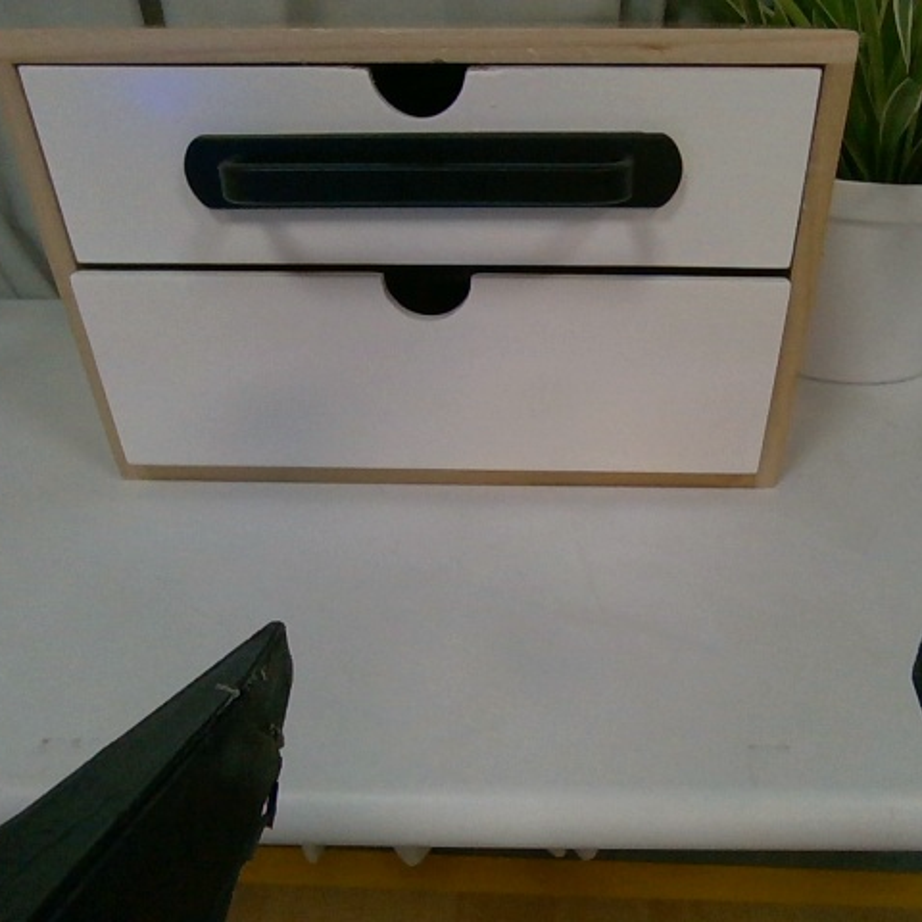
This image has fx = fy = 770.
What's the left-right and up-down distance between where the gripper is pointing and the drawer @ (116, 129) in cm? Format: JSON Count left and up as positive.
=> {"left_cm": 17.7, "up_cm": 3.5}
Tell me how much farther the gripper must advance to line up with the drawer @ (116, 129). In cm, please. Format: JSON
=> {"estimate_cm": 26.3}
